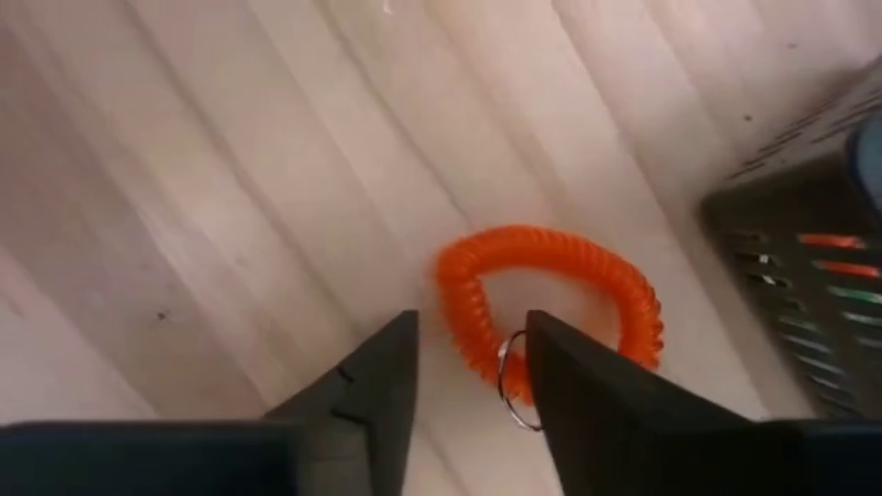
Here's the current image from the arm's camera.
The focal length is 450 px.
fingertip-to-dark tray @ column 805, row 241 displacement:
Right 68 millimetres / up 24 millimetres / back 7 millimetres
